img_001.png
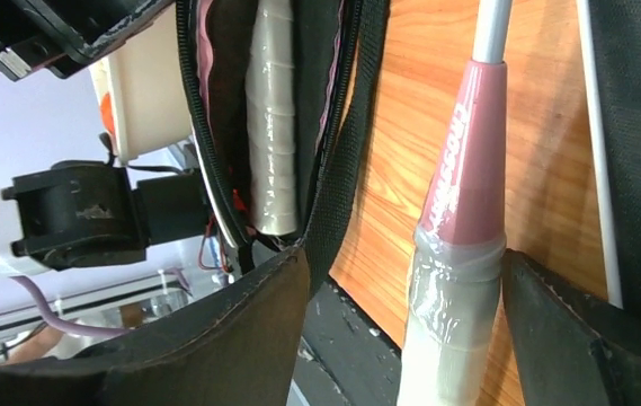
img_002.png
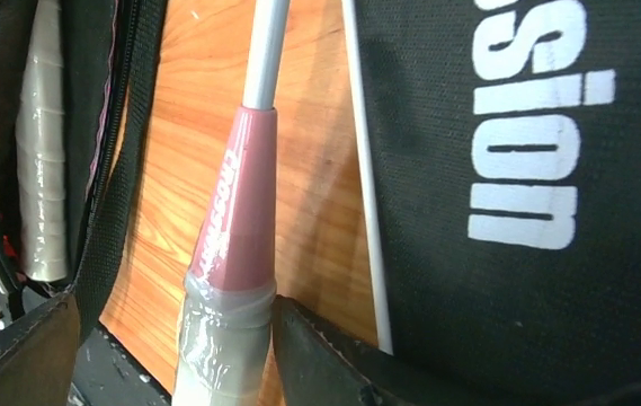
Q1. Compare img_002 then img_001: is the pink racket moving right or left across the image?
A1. right

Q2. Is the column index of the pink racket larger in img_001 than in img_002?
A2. yes

